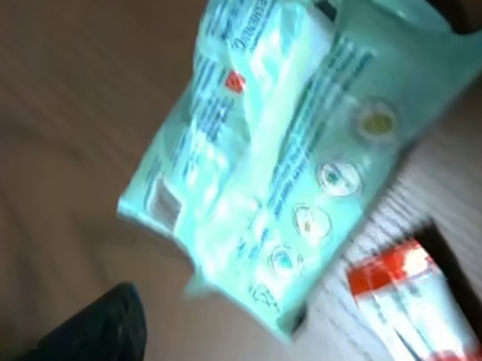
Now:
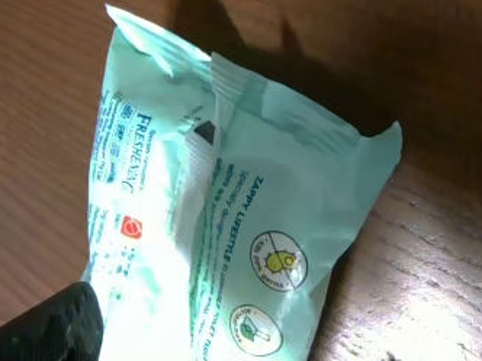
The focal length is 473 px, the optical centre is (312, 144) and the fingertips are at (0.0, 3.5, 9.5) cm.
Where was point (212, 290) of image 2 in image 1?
[303, 142]
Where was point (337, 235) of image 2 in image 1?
[427, 109]
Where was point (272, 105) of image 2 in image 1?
out of view
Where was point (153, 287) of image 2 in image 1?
[244, 135]
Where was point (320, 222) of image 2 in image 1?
[416, 97]
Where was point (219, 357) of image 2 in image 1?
[298, 195]
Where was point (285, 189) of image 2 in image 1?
[390, 66]
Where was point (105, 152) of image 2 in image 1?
[223, 11]
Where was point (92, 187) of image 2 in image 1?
[203, 40]
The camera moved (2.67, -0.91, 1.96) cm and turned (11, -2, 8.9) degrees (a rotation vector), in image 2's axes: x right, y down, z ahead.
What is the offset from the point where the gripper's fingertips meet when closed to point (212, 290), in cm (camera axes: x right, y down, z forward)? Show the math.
Same point in image 1: (303, 142)
Lens distortion: small
With the camera's turn undone = (303, 142) rotated by (-11, 2, -8.9) degrees = (326, 234)
Shift in x = 326 - 212 = 114 px
Pixels from centre = 326 - 312 = 14 px
Depth = (focal length * move right - pixels from centre * move ahead) / shift = (473 * 2.67 - 14 * 1.96) / 114 = (1262.91 - 27.44) / 114 = 1235.47 / 114 = 10.8 cm
Right of the camera = (x - centre x) * depth / focal length = (212 - 312) * 10.8 / 473 = -2.3 cm
Down from the camera = (y - centre y) * depth / focal length = (290 - 144) * 10.8 / 473 = 3.3 cm
Offset = (right, down, depth) - fingertips = (-2.3, 3.3, 10.8) - (0.0, 3.5, 9.5) = (-2.3, -0.2, 1.3) cm
Between the fingers? maybe
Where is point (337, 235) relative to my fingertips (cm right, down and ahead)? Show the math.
Same point in image 1: (427, 109)
Lens distortion: small
With the camera's turn undone = (427, 109) rotated by (-11, 2, -8.9) degrees = (445, 181)
Shift in x = 445 - 337 = 108 px
Pixels from centre = 445 - 312 = 133 px
Depth = (focal length * move right - pixels from centre * move ahead) / shift = (473 * 2.67 - 133 * 1.96) / 108 = (1262.91 - 260.68) / 108 = 1002.23 / 108 = 9.3 cm
Right of the camera = (x - centre x) * depth / focal length = (337 - 312) * 9.3 / 473 = 0.5 cm
Down from the camera = (y - centre y) * depth / focal length = (235 - 144) * 9.3 / 473 = 1.8 cm
Offset = (right, down, depth) - fingertips = (0.5, 1.8, 9.3) - (0.0, 3.5, 9.5) = (0.5, -1.7, -0.2) cm
Between the fingers? maybe
